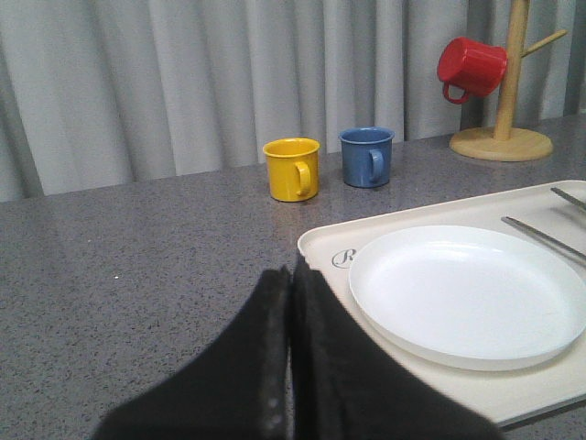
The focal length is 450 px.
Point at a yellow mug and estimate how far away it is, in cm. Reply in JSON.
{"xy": [291, 158], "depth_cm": 57.6}
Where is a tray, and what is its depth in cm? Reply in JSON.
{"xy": [514, 396], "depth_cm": 29.3}
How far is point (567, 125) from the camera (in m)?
0.835
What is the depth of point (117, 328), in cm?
38.8
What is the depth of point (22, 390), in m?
0.331
